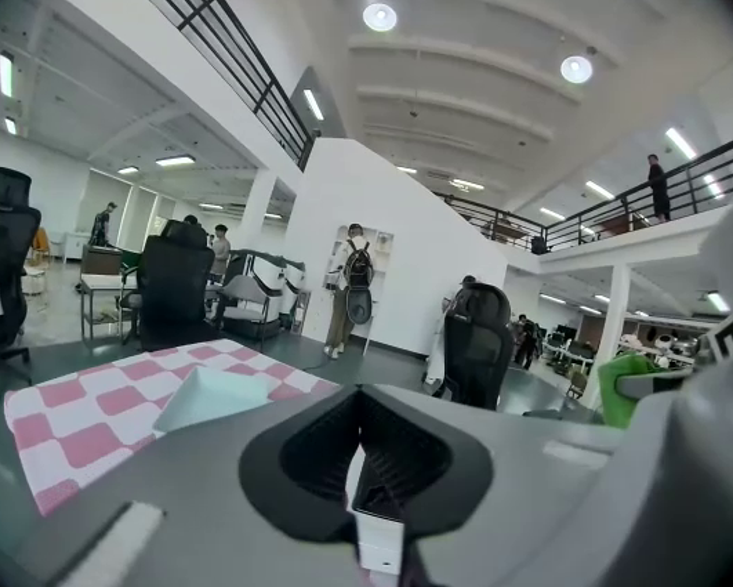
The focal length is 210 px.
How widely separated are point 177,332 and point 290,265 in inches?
81.86

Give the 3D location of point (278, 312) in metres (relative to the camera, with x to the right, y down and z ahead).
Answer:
(-1.234, 0.276, 2.761)

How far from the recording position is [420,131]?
18.022 feet

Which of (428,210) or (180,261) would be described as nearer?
(180,261)

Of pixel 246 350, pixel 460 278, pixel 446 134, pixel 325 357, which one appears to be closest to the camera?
pixel 246 350

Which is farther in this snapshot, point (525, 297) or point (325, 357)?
point (525, 297)

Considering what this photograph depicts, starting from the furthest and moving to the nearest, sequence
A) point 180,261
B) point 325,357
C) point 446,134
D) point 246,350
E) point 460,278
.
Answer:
point 446,134, point 460,278, point 325,357, point 180,261, point 246,350

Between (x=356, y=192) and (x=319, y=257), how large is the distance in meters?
1.316

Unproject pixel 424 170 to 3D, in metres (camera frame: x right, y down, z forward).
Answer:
(2.237, -4.670, 7.057)

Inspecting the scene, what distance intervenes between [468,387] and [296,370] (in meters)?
0.772

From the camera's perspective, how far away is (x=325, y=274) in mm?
3421

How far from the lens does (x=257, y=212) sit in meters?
2.734

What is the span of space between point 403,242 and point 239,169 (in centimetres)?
339.5

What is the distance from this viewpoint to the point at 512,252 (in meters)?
4.368

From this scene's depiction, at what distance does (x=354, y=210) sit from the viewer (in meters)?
3.391

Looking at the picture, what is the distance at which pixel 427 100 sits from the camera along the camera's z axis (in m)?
4.115

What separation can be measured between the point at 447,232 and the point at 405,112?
4574 millimetres

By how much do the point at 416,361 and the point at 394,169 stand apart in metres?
3.332

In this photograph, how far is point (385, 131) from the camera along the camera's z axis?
5.846 m

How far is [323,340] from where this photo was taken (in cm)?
302.4

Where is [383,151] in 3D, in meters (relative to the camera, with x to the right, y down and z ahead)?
(0.676, -5.518, 7.071)

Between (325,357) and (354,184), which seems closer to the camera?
(325,357)

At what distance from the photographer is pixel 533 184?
5.115 metres
